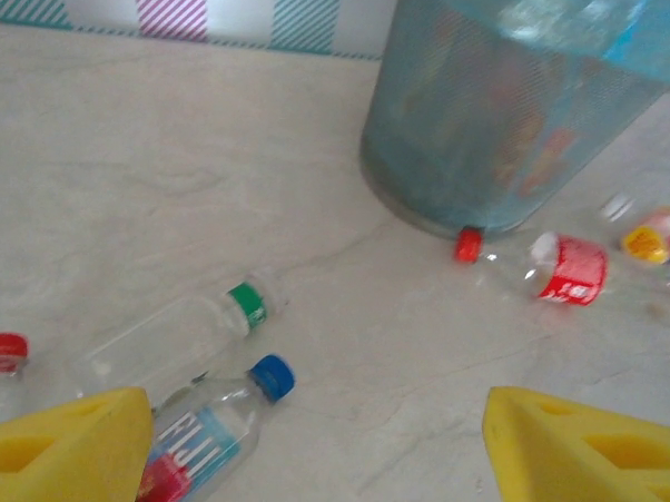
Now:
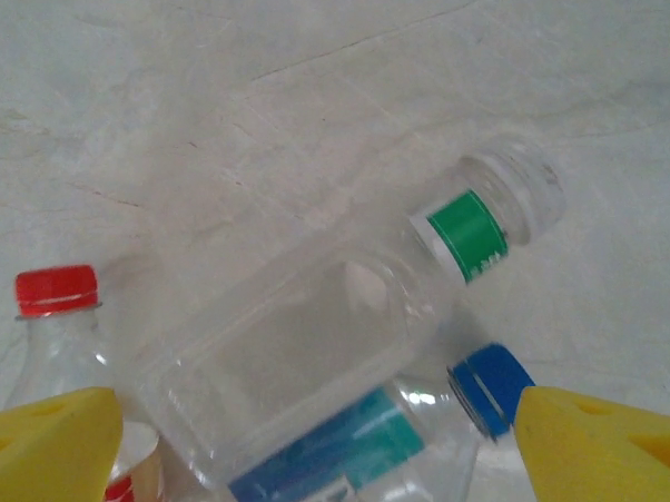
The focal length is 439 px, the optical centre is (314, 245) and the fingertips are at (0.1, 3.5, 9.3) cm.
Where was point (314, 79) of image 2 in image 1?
[171, 258]
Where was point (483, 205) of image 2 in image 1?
[252, 287]
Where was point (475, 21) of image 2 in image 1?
[246, 235]
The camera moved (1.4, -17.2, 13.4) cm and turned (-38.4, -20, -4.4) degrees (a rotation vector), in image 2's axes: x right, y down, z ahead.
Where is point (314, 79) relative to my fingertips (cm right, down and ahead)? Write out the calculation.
Match in image 1: (171, 258)
Lens distortion: small
Corrected for the turn = (171, 258) rotated by (38.4, 20, 4.4) degrees = (333, -84)
Shift in y = -84 - 79 = -163 px
Pixels from centre = -84 - 245 = -329 px
Depth = (focal length * move down - pixels from centre * move ahead) / shift = (439 * (-17.2) - (-329) * 13.4) / (-163) = (-7550.8 - (-4408.6)) / (-163) = -3142.2 / (-163) = 19.3 cm
Right of the camera = (x - centre x) * depth / focal length = (314 - 314) * 19.3 / 439 = 0.0 cm
Down from the camera = (y - centre y) * depth / focal length = (79 - 245) * 19.3 / 439 = -7.3 cm
From the fingertips = (right, down, depth) - fingertips = (0.0, -7.3, 19.3) - (0.1, 3.5, 9.3) = (-0.1, -10.8, 10.0) cm
Between the fingers? no
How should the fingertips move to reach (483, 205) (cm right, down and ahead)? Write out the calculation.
Match in image 1: (252, 287)
Lens distortion: small
Corrected for the turn = (252, 287) rotated by (38.4, 20, 4.4) degrees = (427, -44)
Shift in y = -44 - 205 = -249 px
Pixels from centre = -44 - 245 = -289 px
Depth = (focal length * move down - pixels from centre * move ahead) / shift = (439 * (-17.2) - (-289) * 13.4) / (-249) = (-7550.8 - (-3872.6)) / (-249) = -3678.2 / (-249) = 14.8 cm
Right of the camera = (x - centre x) * depth / focal length = (483 - 314) * 14.8 / 439 = 5.7 cm
Down from the camera = (y - centre y) * depth / focal length = (205 - 245) * 14.8 / 439 = -1.3 cm
From the fingertips = (right, down, depth) - fingertips = (5.7, -1.3, 14.8) - (0.1, 3.5, 9.3) = (5.6, -4.8, 5.5) cm
Between the fingers? no
